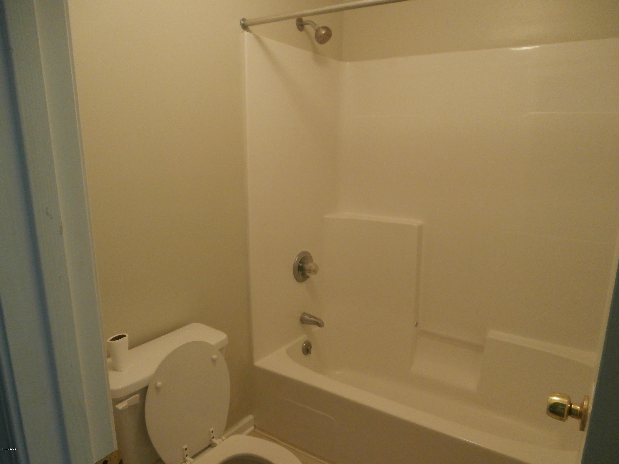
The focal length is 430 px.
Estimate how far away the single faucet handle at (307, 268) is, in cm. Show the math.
Endpoints: (301, 251), (315, 274)
Physical size: about 14.8 cm
Apparent size = sqrt((315 - 301)^2 + (274 - 251)^2) = 27 px
Depth = focal length * physical size / apparent size = 430 * 14.8 / 27 = 235.7 cm
